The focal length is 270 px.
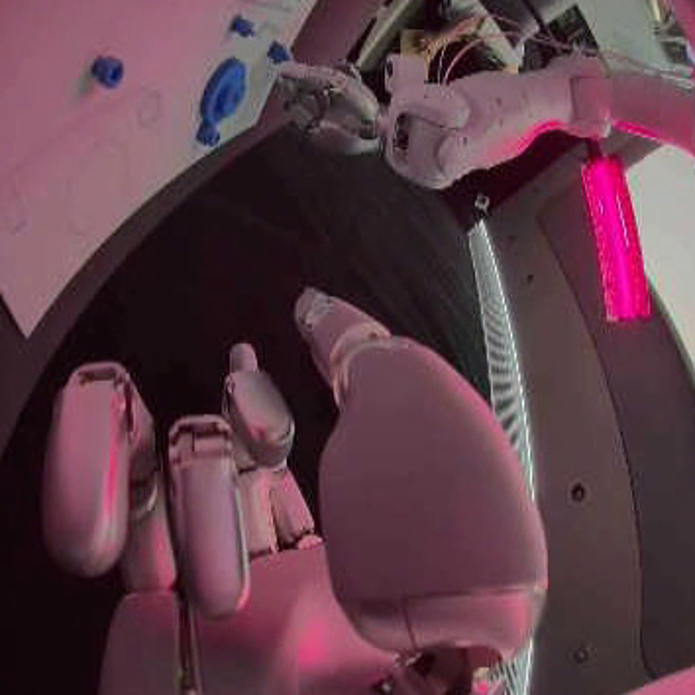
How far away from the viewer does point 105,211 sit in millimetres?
154

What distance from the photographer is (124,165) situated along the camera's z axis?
5.88 inches

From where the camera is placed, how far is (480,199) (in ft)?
9.107

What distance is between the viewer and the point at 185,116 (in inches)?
7.53

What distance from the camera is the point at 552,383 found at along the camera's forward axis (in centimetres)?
136.3

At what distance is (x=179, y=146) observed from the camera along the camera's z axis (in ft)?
0.701

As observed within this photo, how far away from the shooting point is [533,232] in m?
2.018
